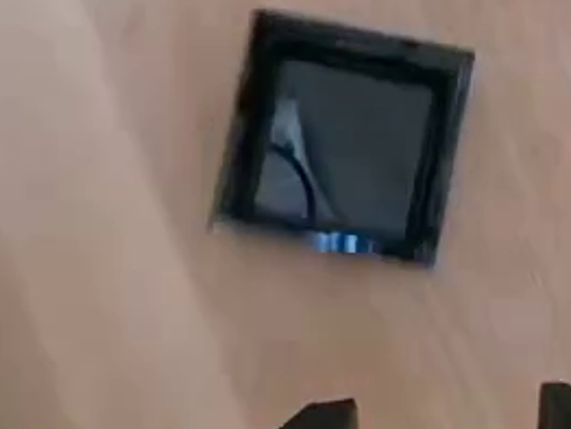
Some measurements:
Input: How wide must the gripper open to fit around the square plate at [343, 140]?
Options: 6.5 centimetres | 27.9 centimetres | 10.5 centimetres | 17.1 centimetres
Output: 6.5 centimetres
